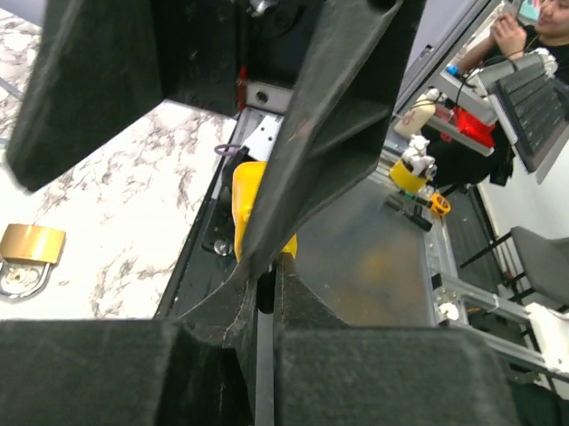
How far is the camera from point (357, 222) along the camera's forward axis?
30.83 inches

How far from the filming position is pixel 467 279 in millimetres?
2113

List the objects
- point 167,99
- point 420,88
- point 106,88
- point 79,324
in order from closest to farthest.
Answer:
1. point 79,324
2. point 106,88
3. point 167,99
4. point 420,88

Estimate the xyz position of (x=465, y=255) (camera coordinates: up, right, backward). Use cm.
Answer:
(-27.3, 116.0, -225.6)

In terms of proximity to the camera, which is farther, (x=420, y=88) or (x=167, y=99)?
(x=420, y=88)

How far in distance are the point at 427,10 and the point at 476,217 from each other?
232.8cm

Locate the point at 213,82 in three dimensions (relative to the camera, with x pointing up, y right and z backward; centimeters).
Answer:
(5.7, -3.1, -15.5)

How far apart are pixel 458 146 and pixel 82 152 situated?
5.065ft

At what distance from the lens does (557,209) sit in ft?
7.018

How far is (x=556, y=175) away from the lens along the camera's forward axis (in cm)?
221.8

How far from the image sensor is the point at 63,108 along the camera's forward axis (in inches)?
4.56

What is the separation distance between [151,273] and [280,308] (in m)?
0.479

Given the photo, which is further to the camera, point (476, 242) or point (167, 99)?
point (476, 242)

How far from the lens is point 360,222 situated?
0.788 m

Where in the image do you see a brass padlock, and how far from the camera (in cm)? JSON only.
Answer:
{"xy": [25, 257], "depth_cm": 44.2}

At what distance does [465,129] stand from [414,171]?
0.535 meters

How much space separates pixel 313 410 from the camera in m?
0.030

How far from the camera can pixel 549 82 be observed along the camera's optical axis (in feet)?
2.311

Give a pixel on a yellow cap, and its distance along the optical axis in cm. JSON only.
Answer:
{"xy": [245, 189], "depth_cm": 14.5}
